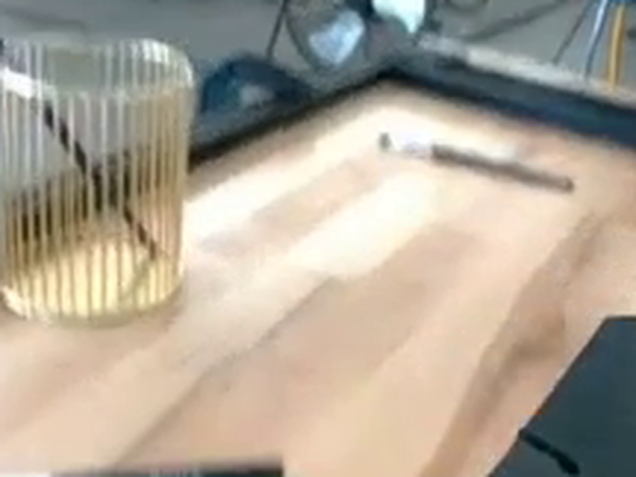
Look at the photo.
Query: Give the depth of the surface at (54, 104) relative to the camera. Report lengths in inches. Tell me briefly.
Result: Its depth is about 16.1 in.
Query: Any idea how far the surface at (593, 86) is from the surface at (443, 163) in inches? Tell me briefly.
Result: Approximately 6.3 in.
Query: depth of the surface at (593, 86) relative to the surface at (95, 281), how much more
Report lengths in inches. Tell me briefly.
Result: By about 7.7 in.
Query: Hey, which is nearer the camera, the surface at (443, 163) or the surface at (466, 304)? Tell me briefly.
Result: The surface at (466, 304) is closer.
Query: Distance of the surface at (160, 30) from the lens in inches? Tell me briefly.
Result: The camera is 113.0 in from the surface at (160, 30).
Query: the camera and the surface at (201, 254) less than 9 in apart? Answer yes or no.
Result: No
